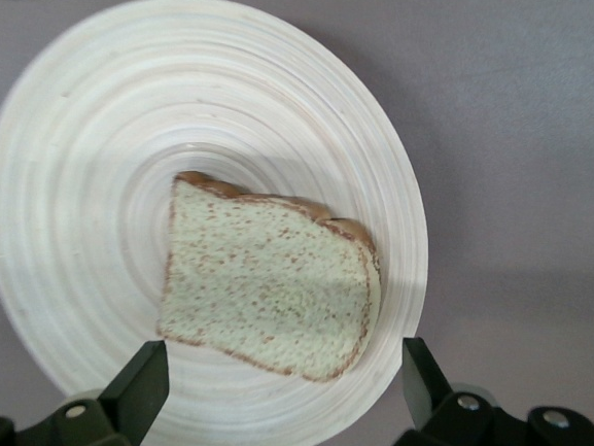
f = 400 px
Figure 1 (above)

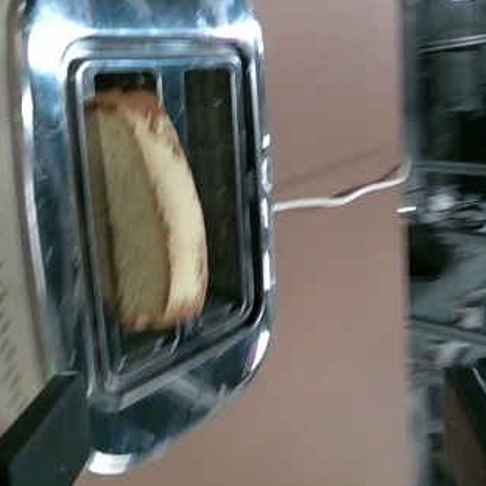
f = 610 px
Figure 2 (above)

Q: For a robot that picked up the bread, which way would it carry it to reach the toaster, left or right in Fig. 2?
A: Left
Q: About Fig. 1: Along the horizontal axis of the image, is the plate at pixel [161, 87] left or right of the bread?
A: Left
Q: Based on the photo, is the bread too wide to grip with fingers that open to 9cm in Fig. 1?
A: Yep
